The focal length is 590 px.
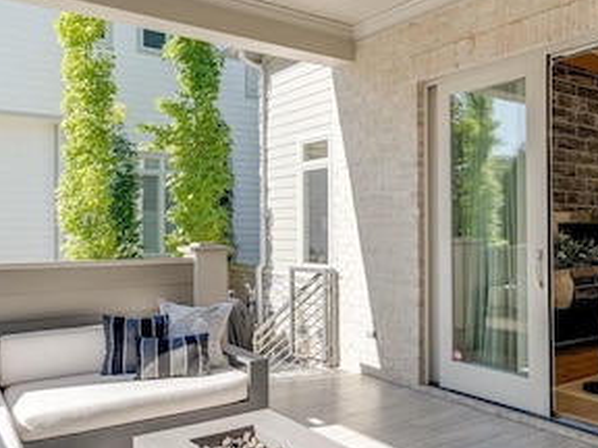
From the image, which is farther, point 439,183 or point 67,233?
point 67,233

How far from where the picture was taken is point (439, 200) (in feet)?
16.1

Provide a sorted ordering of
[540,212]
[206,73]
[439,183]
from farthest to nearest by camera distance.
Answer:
[206,73], [439,183], [540,212]

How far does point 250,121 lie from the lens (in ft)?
32.4

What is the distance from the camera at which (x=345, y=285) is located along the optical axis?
574 centimetres

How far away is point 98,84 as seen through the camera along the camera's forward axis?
7.08 m

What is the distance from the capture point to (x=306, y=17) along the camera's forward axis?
17.1 ft

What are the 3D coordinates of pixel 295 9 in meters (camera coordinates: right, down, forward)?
(-0.03, -1.81, 5.05)

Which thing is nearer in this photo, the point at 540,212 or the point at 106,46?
the point at 540,212

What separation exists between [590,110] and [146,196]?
5.92 metres

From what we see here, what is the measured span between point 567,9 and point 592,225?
3.46 metres

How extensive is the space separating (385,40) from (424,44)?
20.5 inches

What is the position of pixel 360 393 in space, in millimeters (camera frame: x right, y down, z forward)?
(499, 1391, 4826)

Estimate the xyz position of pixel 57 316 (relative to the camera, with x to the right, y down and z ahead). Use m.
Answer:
(-1.73, 0.67, 4.21)

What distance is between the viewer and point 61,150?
7612mm

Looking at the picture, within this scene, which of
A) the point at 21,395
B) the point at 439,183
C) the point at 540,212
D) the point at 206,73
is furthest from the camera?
the point at 206,73

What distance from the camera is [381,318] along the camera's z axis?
529cm

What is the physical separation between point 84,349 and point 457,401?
276cm

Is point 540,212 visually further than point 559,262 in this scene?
No

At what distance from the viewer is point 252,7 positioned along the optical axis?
4.86 m

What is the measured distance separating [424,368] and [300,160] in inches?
117

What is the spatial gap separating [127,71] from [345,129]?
4.08m

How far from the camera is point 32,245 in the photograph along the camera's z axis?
751 centimetres
